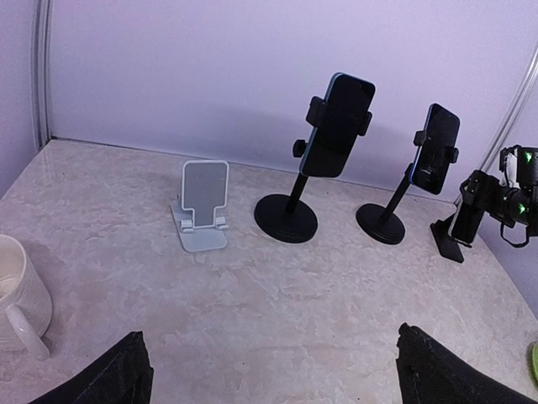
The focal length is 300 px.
Operator: Are you pointing at the small silver folding phone stand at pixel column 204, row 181 closely enough that the miss is under 50 mm? (Y/N)
Robot: N
Operator: How far ahead along the tool axis is the cream mug from the TCP? No need to be exact.
Robot: 81 mm
Operator: Along the approach direction, how far is the small silver folding phone stand past the fingertips? No need to be exact.
Robot: 300 mm
